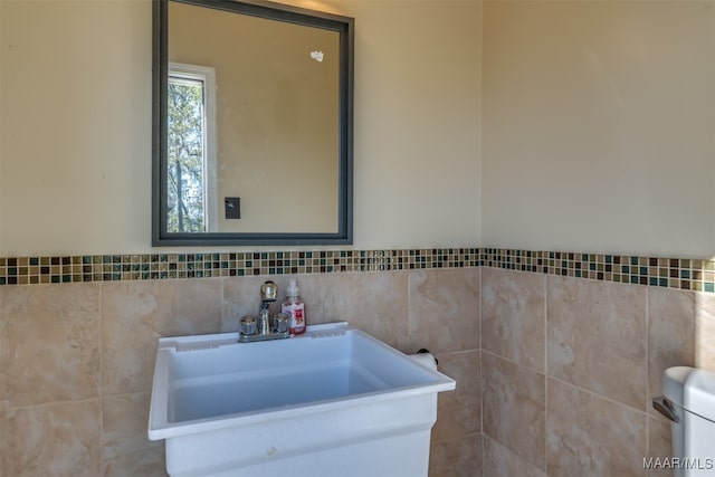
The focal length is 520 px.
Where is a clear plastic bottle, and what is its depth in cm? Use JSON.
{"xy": [294, 308], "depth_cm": 166.3}
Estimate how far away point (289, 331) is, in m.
1.65
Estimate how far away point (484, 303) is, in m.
2.03
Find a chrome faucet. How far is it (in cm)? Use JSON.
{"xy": [264, 318], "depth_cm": 160.0}
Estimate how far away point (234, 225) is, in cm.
166.7
